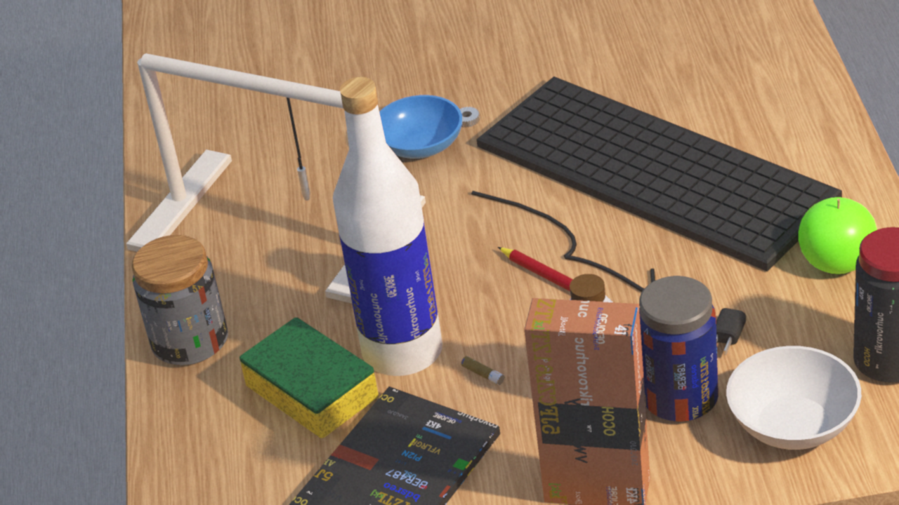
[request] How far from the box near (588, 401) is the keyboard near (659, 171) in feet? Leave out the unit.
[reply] 1.5
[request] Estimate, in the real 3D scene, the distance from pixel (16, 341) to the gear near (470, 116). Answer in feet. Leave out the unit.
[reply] 3.4
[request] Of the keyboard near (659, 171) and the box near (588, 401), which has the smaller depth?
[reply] box
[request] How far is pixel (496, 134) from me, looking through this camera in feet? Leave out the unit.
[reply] 7.0
